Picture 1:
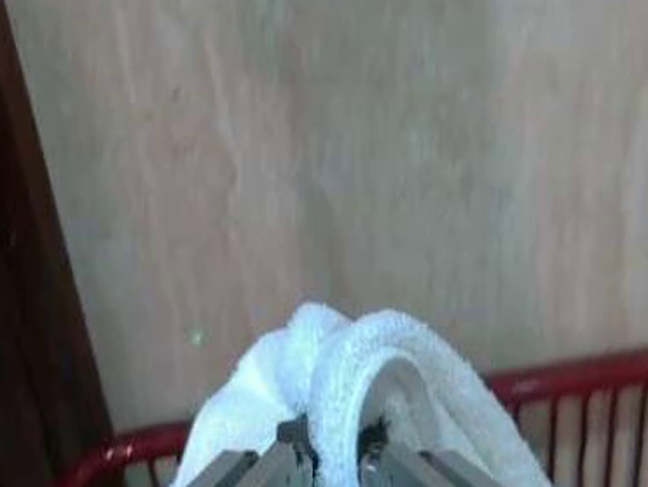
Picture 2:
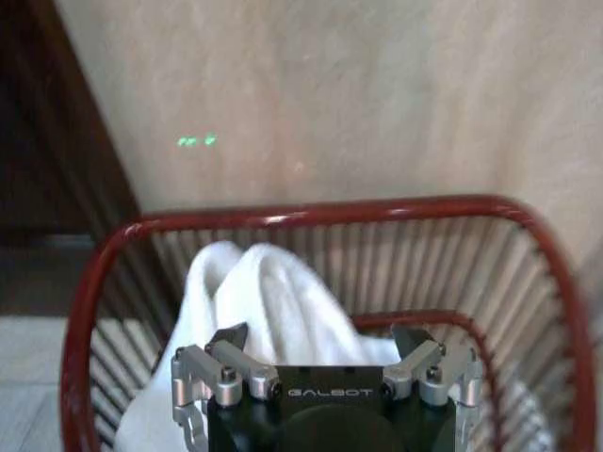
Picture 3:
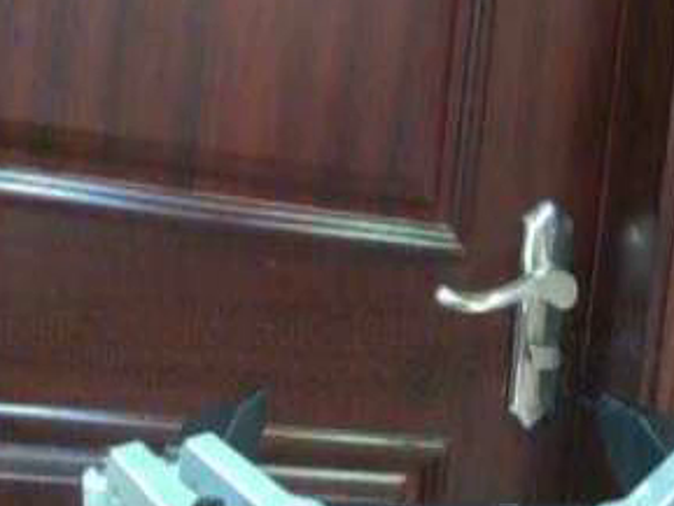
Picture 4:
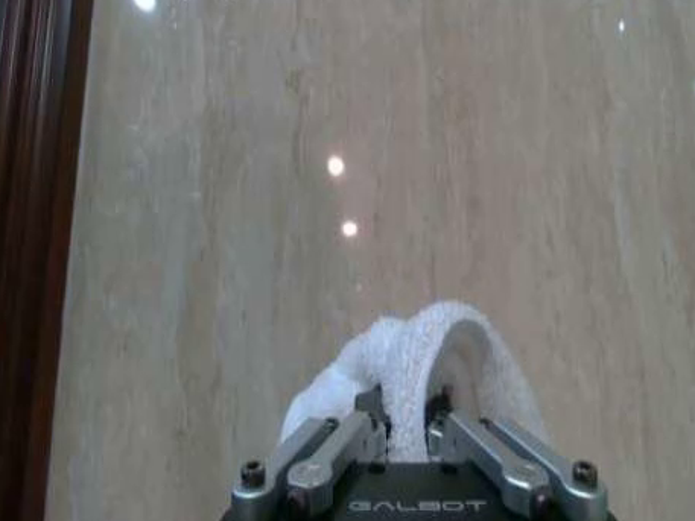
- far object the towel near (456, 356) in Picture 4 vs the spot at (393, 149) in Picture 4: The spot at (393, 149) in Picture 4
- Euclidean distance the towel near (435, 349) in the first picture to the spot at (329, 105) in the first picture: 4.9 in
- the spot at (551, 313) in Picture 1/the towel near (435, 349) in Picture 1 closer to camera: The towel near (435, 349) in Picture 1
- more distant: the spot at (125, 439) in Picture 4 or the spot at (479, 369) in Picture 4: The spot at (125, 439) in Picture 4
